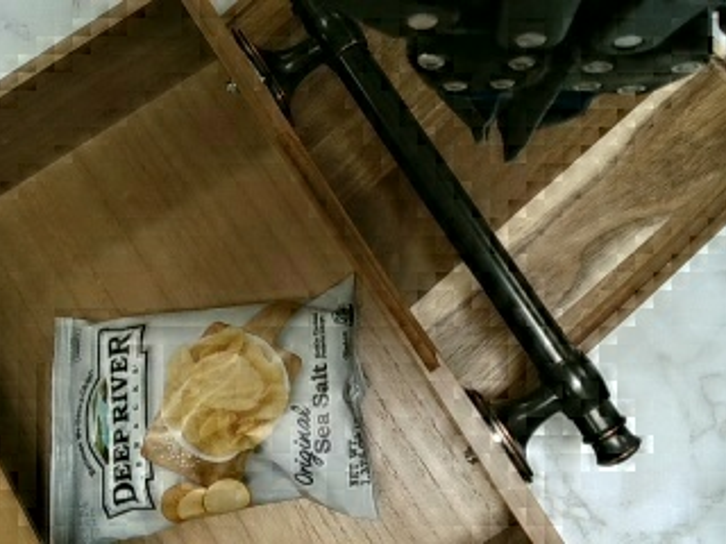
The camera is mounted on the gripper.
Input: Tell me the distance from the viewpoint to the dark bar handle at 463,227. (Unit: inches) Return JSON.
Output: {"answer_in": 14.4}
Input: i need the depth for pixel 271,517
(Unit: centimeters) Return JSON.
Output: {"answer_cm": 40.5}
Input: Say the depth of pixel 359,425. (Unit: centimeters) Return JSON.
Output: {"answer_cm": 37.6}
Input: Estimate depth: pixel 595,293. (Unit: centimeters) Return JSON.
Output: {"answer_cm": 42.7}
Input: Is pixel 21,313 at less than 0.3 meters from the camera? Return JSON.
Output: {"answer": false}
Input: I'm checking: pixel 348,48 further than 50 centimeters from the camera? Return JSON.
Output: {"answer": false}
